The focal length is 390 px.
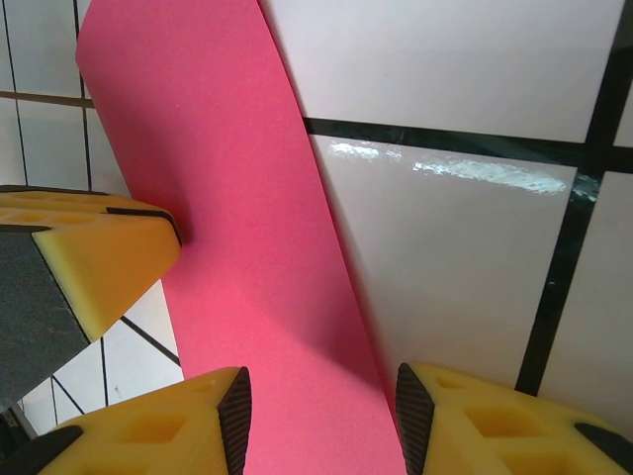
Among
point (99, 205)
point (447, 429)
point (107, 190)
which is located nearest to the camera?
point (447, 429)

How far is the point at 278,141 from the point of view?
0.105 metres

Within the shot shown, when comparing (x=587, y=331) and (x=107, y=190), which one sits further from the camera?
(x=107, y=190)

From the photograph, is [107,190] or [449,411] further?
[107,190]

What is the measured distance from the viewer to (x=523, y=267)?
73 millimetres

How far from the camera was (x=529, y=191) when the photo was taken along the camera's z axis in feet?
0.229

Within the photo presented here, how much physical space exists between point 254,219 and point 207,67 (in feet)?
0.160

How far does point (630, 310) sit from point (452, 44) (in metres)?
0.056

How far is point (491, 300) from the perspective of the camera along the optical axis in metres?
0.078

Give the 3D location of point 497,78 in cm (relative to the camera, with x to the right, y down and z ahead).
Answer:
(3.3, -2.9, 7.0)

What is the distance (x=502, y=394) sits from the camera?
7.3 cm

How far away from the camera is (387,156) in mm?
87

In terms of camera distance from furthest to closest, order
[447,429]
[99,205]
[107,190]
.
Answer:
1. [107,190]
2. [99,205]
3. [447,429]

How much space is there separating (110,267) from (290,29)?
83mm

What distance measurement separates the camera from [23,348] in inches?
4.25

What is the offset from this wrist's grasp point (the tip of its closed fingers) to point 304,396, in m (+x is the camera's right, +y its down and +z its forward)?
(-0.006, 0.012, 0.023)

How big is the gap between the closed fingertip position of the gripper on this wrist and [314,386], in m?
0.021

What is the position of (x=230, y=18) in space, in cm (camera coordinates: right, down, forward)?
(-2.4, -6.3, 10.9)

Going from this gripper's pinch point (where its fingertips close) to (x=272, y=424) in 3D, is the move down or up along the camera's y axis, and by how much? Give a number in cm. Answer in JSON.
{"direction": "down", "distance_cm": 2.6}

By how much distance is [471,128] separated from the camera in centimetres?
7.4

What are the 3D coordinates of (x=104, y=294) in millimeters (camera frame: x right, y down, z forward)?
(-61, 15, 113)

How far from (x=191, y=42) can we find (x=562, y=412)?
0.134 metres

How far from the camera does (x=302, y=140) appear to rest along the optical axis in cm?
10.0

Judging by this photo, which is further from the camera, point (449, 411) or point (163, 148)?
point (163, 148)

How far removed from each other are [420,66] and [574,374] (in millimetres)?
65

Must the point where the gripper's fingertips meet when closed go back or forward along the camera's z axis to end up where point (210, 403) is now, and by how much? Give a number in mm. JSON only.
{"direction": "back", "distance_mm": 22}
